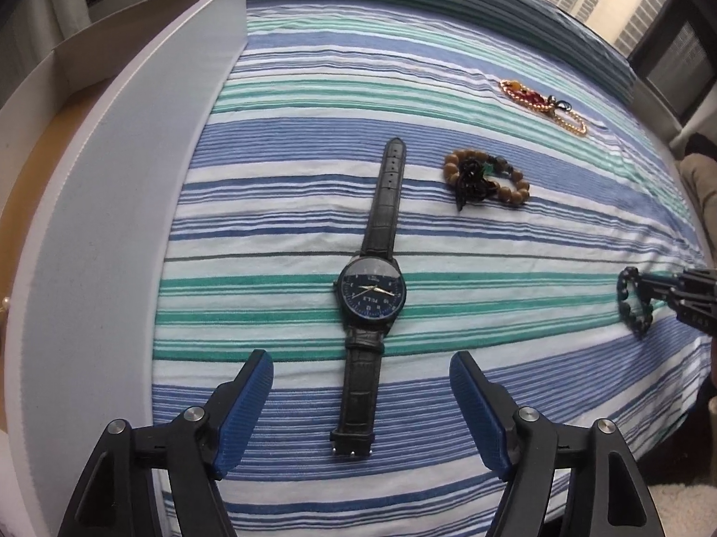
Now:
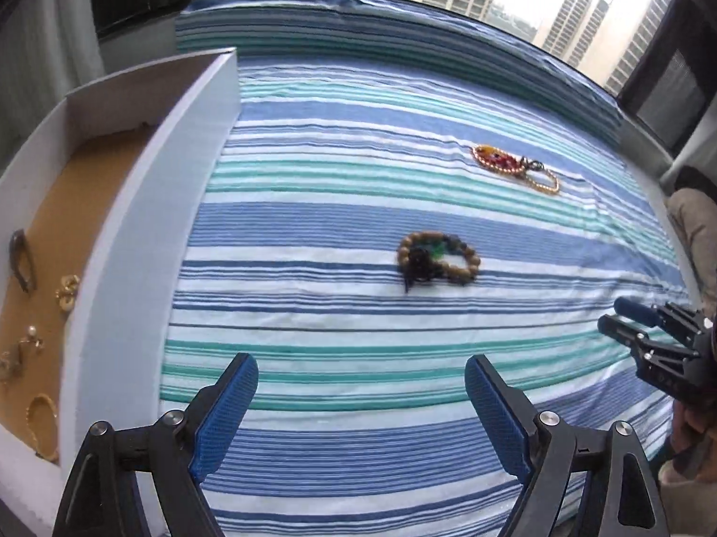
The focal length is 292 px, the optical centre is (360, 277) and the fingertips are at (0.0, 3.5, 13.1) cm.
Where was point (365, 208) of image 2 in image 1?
[400, 124]
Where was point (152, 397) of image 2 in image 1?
[144, 356]
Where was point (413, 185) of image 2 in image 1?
[447, 107]
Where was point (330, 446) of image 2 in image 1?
[383, 405]
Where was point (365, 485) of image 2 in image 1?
[431, 452]
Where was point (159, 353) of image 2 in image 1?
[152, 298]
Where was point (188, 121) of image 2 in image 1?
[186, 44]
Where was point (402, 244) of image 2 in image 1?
[447, 161]
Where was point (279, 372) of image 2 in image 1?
[312, 309]
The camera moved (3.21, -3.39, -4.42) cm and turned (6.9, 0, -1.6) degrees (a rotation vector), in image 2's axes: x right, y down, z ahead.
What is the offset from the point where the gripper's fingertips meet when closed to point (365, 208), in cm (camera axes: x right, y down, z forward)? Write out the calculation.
Match in image 1: (400, 124)
Lens distortion: too large to triangulate
Depth by eye ≈ 28.4 cm
Right of the camera ≈ 0.5 cm
Down from the camera ≈ -6.9 cm
From the fingertips = (right, down, depth) - fingertips = (0.5, -6.9, 28.4) - (0.0, 3.5, 13.1) = (0.5, -10.4, 15.3) cm
Between the fingers? no
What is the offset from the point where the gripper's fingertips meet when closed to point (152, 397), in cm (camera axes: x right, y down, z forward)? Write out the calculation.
Match in image 1: (144, 356)
Lens distortion: too large to triangulate
Depth by eye ≈ 16.4 cm
Right of the camera ≈ -15.6 cm
Down from the camera ≈ 9.0 cm
From the fingertips = (right, down, depth) - fingertips = (-15.6, 9.0, 16.4) - (0.0, 3.5, 13.1) = (-15.6, 5.5, 3.3) cm
Between the fingers? no
